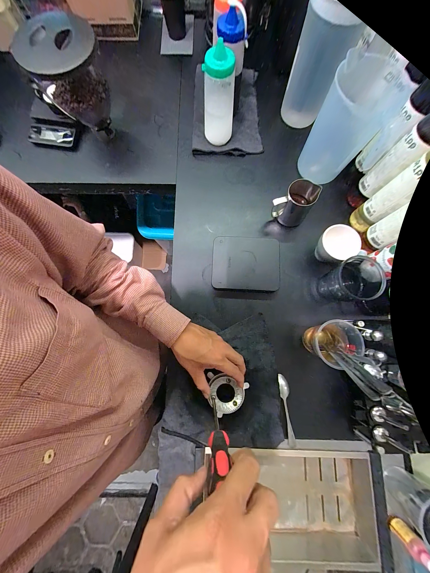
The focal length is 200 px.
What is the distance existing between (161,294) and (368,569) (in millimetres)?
641

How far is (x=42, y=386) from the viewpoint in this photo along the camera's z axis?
0.610 ft

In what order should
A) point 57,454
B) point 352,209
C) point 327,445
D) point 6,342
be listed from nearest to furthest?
point 6,342 < point 57,454 < point 327,445 < point 352,209

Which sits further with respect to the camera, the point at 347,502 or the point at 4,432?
the point at 347,502

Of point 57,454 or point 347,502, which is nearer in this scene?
point 57,454

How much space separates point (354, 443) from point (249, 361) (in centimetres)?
27.4

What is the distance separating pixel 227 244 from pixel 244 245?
0.133 ft

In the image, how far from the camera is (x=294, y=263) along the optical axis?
502 mm

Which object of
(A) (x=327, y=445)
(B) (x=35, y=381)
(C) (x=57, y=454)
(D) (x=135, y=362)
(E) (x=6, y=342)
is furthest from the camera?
(A) (x=327, y=445)

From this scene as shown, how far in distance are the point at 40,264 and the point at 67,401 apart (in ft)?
0.512

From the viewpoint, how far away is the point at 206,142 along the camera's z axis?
56.9cm

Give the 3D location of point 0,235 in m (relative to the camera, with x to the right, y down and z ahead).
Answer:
(-0.194, -0.046, 0.181)

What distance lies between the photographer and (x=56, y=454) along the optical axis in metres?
0.211

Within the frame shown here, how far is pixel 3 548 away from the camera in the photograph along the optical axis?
0.526 feet

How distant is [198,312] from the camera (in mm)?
477

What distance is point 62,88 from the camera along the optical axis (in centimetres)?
44.2

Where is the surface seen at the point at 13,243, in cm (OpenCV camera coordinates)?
(-19.4, -4.1, 19.3)

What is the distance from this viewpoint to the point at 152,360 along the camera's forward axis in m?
0.412

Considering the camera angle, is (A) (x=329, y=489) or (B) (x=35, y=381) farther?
(A) (x=329, y=489)

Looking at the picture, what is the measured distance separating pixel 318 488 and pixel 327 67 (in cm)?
94.3

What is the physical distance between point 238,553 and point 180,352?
0.243 metres

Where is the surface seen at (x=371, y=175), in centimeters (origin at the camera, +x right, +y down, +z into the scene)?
(35.3, -25.1, 45.2)

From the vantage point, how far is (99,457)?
26.7cm
